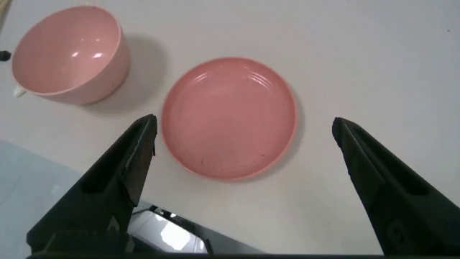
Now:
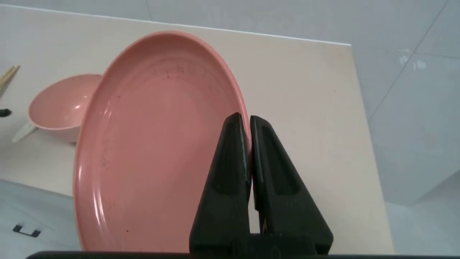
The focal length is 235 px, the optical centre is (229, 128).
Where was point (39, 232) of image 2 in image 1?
hidden
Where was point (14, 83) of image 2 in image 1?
[11, 13]
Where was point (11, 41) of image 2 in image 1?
out of view
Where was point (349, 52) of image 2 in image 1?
out of view
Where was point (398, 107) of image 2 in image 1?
out of view
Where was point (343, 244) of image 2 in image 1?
out of view
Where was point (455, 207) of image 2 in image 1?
out of view
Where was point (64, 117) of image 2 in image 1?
[61, 69]
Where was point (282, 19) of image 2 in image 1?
out of view
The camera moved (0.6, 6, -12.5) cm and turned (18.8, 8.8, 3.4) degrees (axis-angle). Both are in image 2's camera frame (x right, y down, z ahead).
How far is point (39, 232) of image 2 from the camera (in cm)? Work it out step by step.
Same point in image 1: hidden, so can't triangulate
Depth ≈ 94.4 cm
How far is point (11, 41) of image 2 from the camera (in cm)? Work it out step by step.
Same point in image 1: out of view, so can't triangulate
Depth ≈ 72.8 cm
